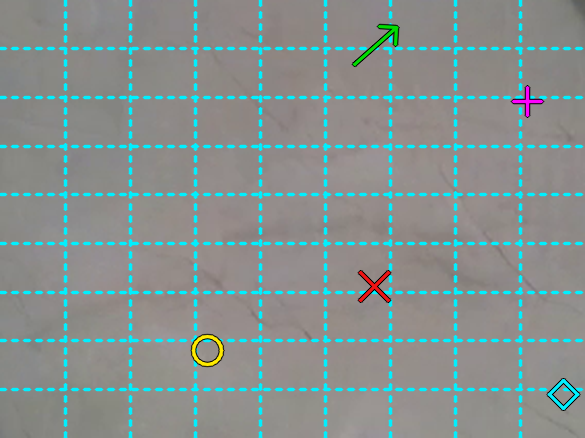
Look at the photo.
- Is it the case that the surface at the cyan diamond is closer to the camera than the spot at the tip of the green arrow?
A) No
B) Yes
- B
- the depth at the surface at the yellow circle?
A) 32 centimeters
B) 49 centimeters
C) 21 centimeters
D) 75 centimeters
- A
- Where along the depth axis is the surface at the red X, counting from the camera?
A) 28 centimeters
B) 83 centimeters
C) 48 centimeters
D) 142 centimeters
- A
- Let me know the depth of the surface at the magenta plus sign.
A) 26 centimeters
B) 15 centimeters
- A
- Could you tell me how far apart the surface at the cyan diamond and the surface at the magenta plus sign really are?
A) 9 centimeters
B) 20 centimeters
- A
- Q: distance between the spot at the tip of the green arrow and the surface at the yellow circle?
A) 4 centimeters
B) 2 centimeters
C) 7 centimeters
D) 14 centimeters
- D
